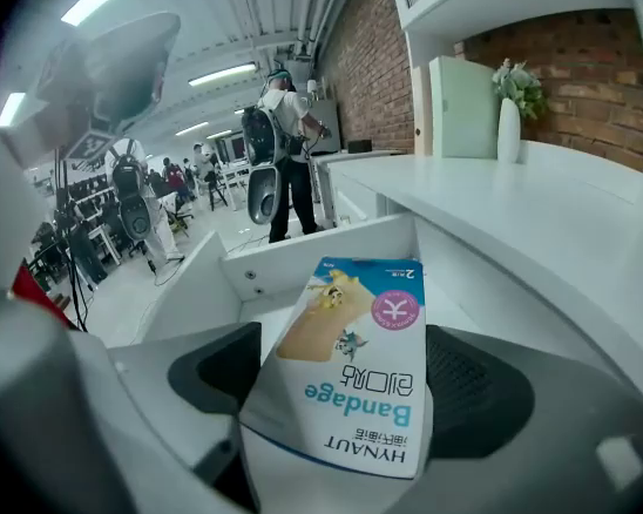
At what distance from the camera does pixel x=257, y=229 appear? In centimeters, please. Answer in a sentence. Pixel x=257, y=229 is at a depth of 221.8 cm.
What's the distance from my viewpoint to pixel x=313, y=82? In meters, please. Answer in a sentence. Along the camera's viewing axis, pixel x=313, y=82 is 2.003 m out.
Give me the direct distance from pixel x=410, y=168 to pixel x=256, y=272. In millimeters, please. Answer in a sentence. The direct distance between pixel x=410, y=168 and pixel x=256, y=272 works out to 369 mm.
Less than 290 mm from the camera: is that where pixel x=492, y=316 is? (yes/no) Yes
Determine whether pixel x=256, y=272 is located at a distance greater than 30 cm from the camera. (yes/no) No
